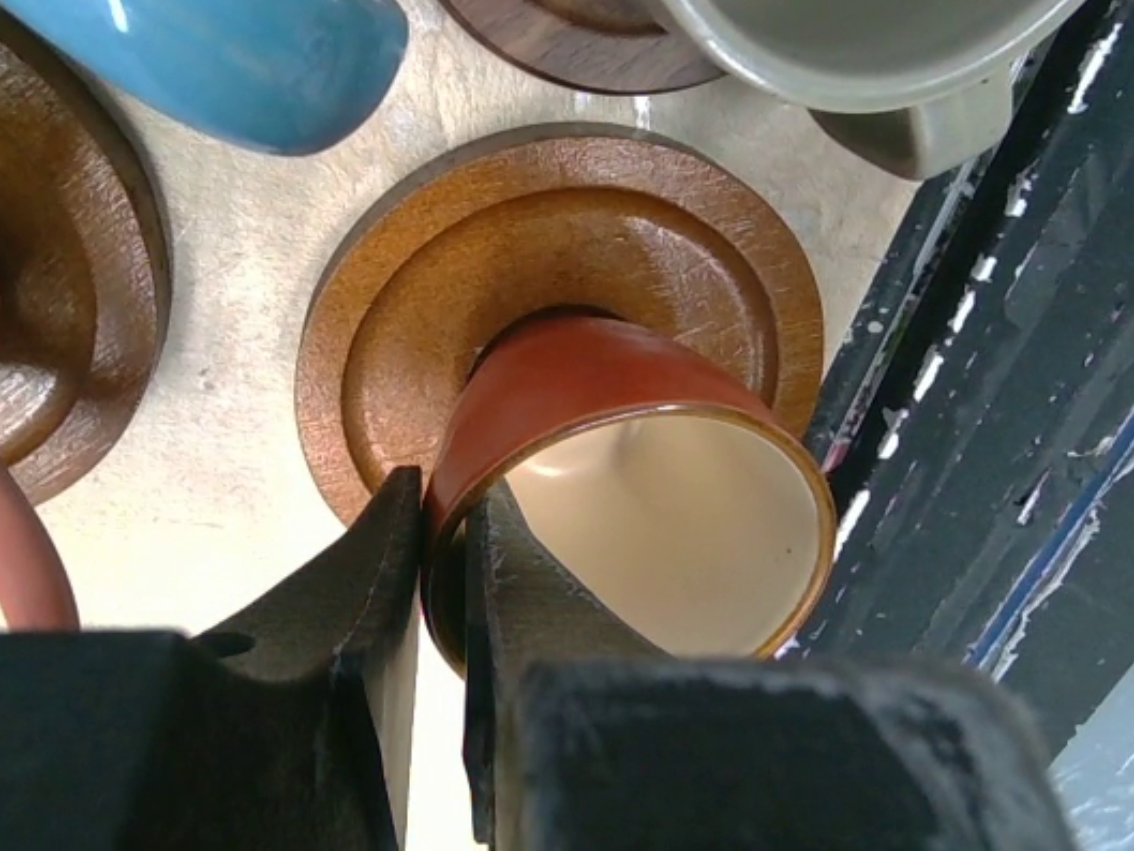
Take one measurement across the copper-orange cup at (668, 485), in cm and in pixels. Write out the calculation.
Real size: about 5.9 cm
Opposite edges: (424, 497), (825, 478)
Size in pixels = sqrt((825 - 424)^2 + (497 - 478)^2) = 401 px
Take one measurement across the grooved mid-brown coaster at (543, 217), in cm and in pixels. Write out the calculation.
Real size: about 9.8 cm
Opposite edges: (299, 352), (802, 254)
Size in pixels = sqrt((802 - 299)^2 + (352 - 254)^2) = 512 px
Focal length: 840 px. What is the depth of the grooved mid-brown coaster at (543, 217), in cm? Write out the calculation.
Depth = focal length * real size / size in pixels = 840 * 9.8 / 512 = 16.1 cm
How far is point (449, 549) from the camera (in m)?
0.117
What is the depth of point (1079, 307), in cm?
18.6
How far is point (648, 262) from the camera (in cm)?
16.1
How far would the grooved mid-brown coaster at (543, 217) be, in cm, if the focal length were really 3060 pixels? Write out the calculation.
Depth = focal length * real size / size in pixels = 3060 * 9.8 / 512 = 58.6 cm
